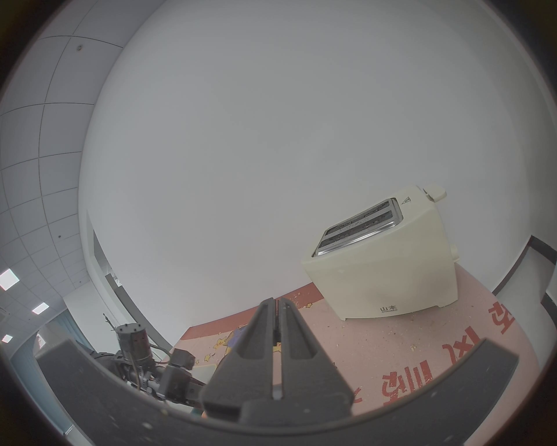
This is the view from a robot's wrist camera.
[request] What's the camera's distance to the point at [203, 213]? Use cm. Write numbers in words.
[reply] forty-nine centimetres
[request] How far away from the viewer does the point at [182, 313] sit? Use cm. Write numbers in words.
[reply] seventy-five centimetres
[request] Which is the more distant of the point at [179, 209] and the point at [256, 179]?
[reply] the point at [179, 209]
[request] I'm trying to figure out if the point at [262, 217] or the point at [197, 294] is closer to the camera. Which?
[reply] the point at [262, 217]
[request] How far is the point at [255, 149] from where the picture was taken? Use cm. Write numbers in words.
[reply] thirty-nine centimetres
